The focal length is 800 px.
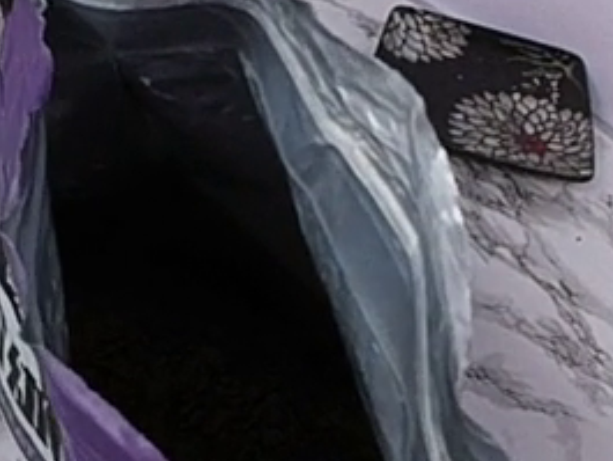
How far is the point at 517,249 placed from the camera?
1.881 ft

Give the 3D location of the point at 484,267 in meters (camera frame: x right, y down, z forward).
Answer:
(0.126, 0.025, 0.558)

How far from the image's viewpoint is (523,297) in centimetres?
54.2

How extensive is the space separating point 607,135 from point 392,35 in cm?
21.4

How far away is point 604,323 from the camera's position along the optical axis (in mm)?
537

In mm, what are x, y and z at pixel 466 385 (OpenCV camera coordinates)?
(101, 95, 488)

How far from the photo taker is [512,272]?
0.557m

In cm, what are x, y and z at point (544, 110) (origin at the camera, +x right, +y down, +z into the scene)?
(21.0, -10.7, 68.1)

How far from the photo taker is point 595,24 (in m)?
0.692

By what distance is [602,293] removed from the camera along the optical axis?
557 mm

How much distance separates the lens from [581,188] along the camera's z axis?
0.633 metres

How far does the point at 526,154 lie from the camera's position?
25.01 inches

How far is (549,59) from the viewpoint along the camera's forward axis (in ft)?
2.366
